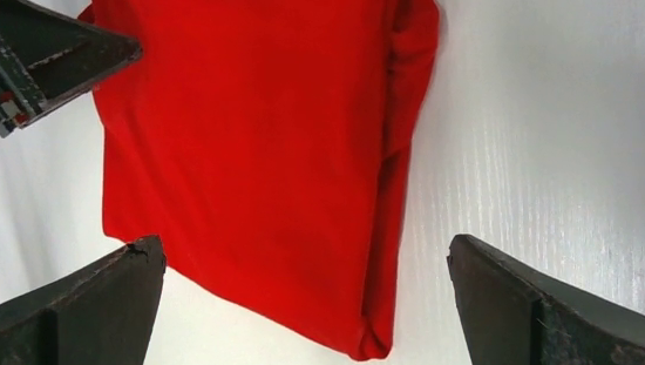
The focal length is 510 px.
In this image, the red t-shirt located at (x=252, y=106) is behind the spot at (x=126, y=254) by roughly 18.4 cm.
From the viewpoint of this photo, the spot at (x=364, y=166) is 26.0 cm away.
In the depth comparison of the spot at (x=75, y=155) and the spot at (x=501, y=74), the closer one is the spot at (x=501, y=74).
